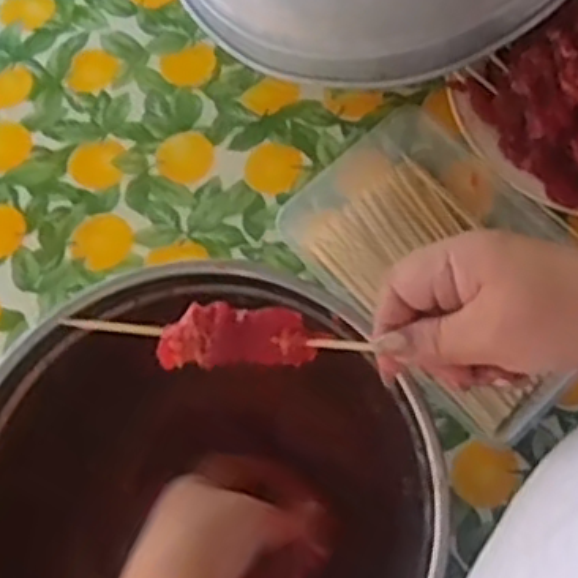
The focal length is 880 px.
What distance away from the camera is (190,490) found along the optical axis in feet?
1.66

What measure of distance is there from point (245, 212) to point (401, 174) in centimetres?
13.0

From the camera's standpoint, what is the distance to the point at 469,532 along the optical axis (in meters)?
0.63

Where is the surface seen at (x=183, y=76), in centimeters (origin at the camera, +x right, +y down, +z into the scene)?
(-9.1, -18.5, 75.5)

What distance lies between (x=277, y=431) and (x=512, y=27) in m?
0.34

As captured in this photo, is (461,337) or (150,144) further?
(150,144)

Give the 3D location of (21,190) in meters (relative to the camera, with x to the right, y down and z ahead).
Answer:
(-0.217, -0.083, 0.733)

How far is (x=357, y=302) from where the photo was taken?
673 millimetres

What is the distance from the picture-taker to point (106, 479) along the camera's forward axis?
616 millimetres

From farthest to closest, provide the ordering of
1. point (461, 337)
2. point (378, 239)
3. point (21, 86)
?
point (21, 86), point (378, 239), point (461, 337)

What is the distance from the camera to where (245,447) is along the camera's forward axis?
2.180ft

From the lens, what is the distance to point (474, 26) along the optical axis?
595 mm

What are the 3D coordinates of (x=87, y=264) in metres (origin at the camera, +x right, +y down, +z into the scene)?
(-0.157, -0.022, 0.709)

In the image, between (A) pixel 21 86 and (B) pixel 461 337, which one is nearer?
(B) pixel 461 337

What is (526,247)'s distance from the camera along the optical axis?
0.41m

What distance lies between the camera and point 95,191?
2.391ft

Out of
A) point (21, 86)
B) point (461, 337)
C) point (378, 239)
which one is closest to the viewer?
point (461, 337)

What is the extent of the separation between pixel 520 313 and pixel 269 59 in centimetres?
33.5

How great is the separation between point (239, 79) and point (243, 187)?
0.10 metres

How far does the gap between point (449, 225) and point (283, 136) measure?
161mm

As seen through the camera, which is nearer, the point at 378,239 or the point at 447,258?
the point at 447,258

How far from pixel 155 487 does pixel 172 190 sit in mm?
233

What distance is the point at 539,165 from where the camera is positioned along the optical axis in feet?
2.16
